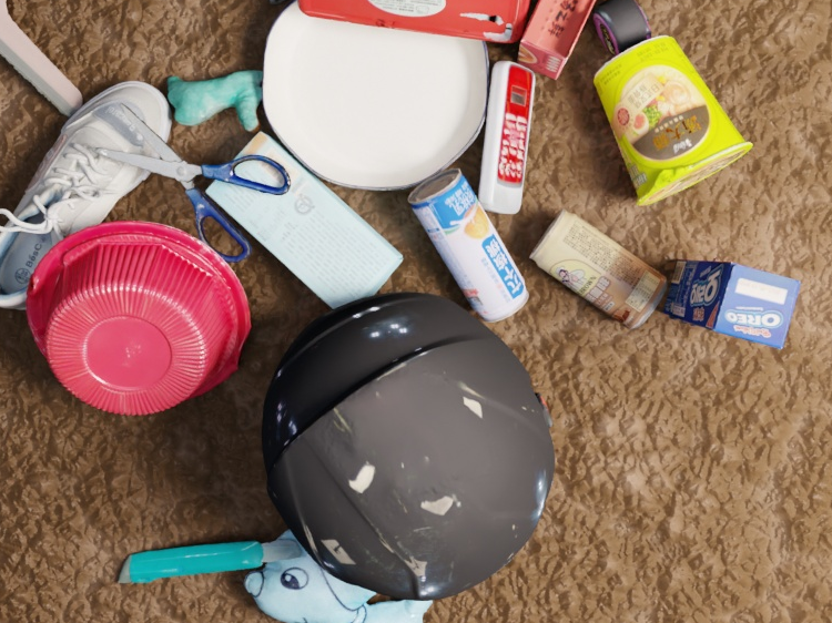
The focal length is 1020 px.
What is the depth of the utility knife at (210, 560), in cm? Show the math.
Edges: (120, 570), (300, 547)
Real size parallel to the image plane ~ 16.5 cm
Size in the image = sqrt((300 - 120)**2 + (570 - 547)**2) = 181 px
Distance = focal length * real size / size in the image = 1020 * 16.5 / 181 = 93.0 cm
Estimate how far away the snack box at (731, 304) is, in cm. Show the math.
Edges: (669, 282), (792, 315)
Real size parallel to the image plane ~ 10.6 cm
Size in the image = sqrt((792 - 669)**2 + (315 - 282)**2) = 127 px
Distance = focal length * real size / size in the image = 1020 * 10.6 / 127 = 85.1 cm
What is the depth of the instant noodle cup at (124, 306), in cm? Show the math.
Edges: (26, 315), (250, 315)
Real size parallel to the image plane ~ 19.3 cm
Size in the image = 250 - 26 = 224 px
Distance = focal length * real size / size in the image = 1020 * 19.3 / 224 = 87.9 cm
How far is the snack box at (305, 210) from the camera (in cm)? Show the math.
Edges: (239, 152), (385, 284)
Real size parallel to the image plane ~ 17.8 cm
Size in the image = sqrt((385 - 239)**2 + (284 - 152)**2) = 197 px
Distance = focal length * real size / size in the image = 1020 * 17.8 / 197 = 92.2 cm
